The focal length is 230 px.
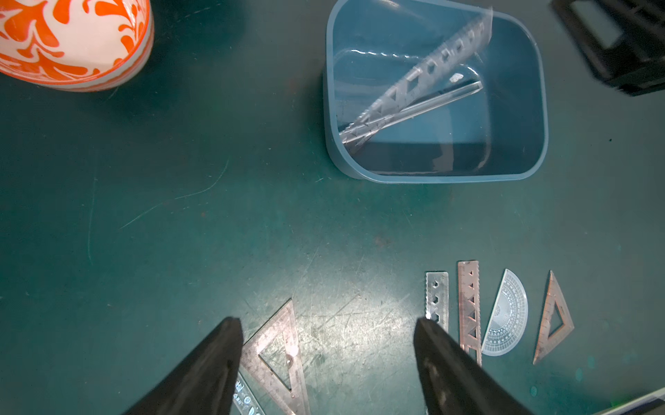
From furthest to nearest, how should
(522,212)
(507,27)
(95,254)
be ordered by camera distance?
(522,212), (507,27), (95,254)

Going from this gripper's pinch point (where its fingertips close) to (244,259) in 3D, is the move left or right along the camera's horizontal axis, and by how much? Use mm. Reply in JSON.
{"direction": "left", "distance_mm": 84}

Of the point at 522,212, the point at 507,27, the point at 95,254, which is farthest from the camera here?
the point at 522,212

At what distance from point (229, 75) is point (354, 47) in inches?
5.44

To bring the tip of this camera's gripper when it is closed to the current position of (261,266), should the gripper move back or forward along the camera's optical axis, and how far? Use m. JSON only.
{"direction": "forward", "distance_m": 0.137}

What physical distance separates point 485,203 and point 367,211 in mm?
167

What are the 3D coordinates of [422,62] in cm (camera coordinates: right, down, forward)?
(11.2, -15.8, 28.1)

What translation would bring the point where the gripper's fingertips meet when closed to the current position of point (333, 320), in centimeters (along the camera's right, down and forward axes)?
(0.4, 6.7, 15.2)

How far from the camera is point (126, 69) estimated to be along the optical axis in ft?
0.556

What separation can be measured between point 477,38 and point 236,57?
265mm

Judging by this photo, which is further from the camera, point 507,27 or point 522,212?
point 522,212

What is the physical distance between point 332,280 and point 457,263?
16.1 centimetres

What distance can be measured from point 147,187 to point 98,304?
0.101 metres

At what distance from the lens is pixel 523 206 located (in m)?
0.319

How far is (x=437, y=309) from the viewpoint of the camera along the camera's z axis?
0.913 ft

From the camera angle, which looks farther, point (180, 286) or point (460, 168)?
point (460, 168)

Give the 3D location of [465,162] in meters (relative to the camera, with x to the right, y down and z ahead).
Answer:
(0.174, -0.048, 0.298)

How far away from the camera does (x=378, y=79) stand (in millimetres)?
271

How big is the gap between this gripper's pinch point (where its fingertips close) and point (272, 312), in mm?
158

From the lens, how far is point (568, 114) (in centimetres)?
34.8

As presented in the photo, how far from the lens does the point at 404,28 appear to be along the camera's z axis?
0.813 feet

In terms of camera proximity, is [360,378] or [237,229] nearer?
[237,229]

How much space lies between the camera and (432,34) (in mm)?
258

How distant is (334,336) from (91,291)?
0.222 meters

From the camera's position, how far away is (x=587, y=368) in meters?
0.334

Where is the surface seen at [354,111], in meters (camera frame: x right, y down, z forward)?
(0.027, -0.096, 0.262)

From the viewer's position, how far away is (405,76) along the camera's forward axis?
0.277 m
